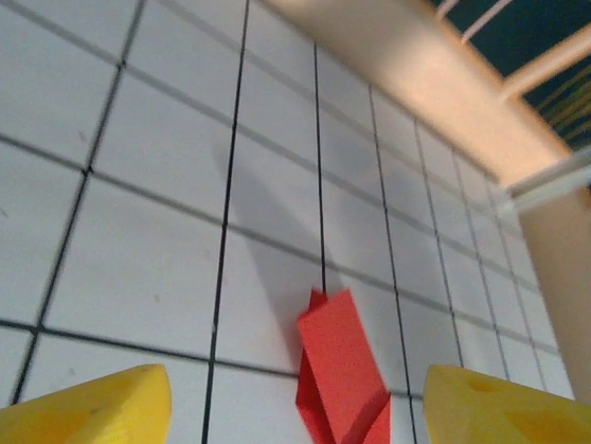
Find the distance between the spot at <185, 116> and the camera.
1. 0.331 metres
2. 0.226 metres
1.
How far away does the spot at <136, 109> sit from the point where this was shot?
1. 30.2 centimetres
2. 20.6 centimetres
1.
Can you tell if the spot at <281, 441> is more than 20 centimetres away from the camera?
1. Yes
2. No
1.
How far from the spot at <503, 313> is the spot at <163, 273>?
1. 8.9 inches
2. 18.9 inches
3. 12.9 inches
2.
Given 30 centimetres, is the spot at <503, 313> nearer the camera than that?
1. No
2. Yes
1.
